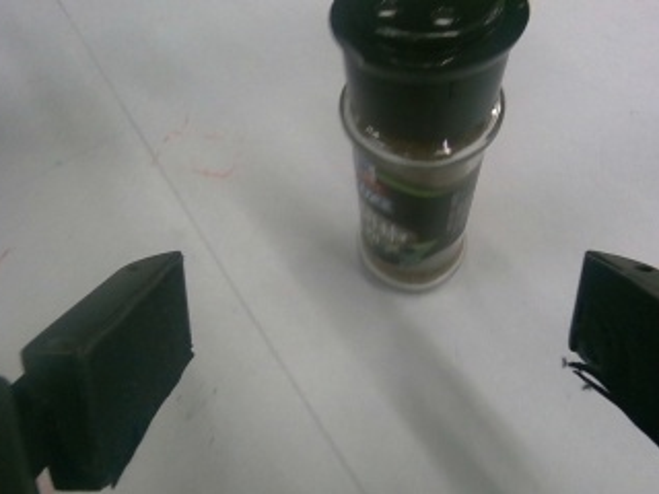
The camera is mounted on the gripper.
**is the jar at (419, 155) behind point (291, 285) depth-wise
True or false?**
False

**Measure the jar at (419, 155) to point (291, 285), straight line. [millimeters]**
About 88mm apart.

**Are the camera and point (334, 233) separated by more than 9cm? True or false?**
True

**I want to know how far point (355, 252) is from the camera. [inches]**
7.2in or so.

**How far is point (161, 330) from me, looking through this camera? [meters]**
0.082m.

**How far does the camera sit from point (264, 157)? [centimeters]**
Looks like 21.5cm.

